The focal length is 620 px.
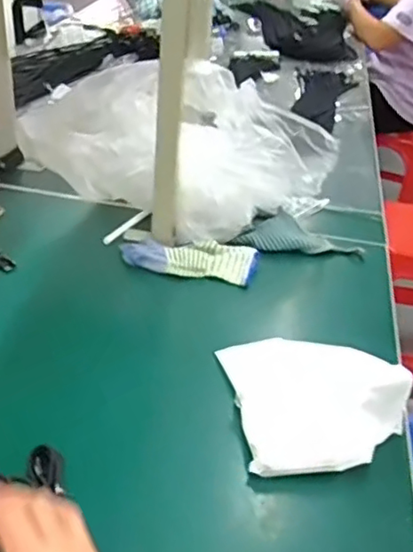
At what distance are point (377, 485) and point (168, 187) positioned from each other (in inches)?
18.86

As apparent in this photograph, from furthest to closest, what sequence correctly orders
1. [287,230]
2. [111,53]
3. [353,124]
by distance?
[111,53] > [353,124] > [287,230]

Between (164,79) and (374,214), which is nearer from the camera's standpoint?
(164,79)

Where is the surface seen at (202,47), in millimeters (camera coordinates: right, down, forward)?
(-7, -342, 935)

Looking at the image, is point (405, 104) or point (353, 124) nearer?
point (353, 124)

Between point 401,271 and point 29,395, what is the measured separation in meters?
1.335

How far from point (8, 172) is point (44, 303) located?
0.372 metres

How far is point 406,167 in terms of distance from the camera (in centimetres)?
254.1

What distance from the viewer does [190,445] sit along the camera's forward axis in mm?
647

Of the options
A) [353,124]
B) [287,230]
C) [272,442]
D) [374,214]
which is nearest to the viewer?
[272,442]

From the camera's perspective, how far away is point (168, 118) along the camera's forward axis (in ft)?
2.678

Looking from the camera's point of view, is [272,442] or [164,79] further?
[164,79]

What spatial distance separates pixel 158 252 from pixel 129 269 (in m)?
0.048

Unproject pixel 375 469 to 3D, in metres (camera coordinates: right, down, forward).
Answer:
(0.161, 0.185, 0.596)

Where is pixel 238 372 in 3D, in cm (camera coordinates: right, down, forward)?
(3.5, 10.6, 68.5)

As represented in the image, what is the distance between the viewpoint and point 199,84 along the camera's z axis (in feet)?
3.120

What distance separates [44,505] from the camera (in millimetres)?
410

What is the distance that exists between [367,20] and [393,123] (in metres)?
0.381

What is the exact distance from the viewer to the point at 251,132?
2.854 ft

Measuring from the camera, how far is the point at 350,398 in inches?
24.26

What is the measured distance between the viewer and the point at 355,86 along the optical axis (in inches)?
67.75

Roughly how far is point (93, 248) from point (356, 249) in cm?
39.2

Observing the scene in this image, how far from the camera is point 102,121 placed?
0.939 m
